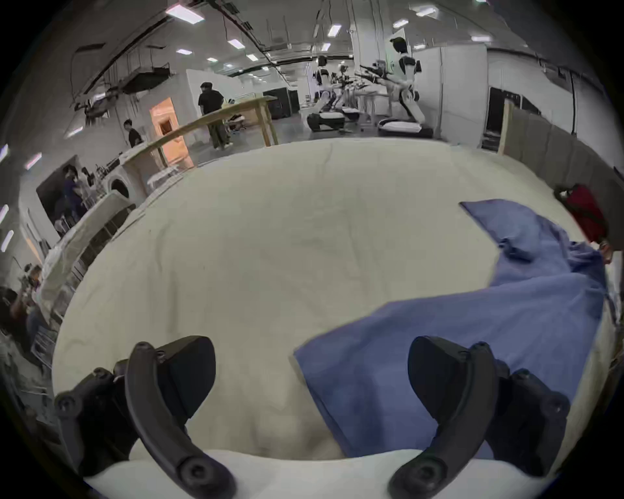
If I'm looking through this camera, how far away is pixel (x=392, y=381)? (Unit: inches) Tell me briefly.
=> The range from the camera to pixel (x=392, y=381) is 5 in.
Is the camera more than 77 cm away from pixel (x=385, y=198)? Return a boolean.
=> false
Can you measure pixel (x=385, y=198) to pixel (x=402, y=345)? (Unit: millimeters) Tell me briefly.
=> Measured in 3D, the distance from pixel (x=385, y=198) to pixel (x=402, y=345) is 260 mm.
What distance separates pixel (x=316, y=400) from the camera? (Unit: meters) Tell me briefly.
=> The camera is separated from pixel (x=316, y=400) by 0.12 m.
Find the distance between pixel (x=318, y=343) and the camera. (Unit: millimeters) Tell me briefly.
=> Pixel (x=318, y=343) lies at roughly 154 mm from the camera.
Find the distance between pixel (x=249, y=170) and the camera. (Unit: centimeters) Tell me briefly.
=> Measured from the camera, pixel (x=249, y=170) is 53 cm away.
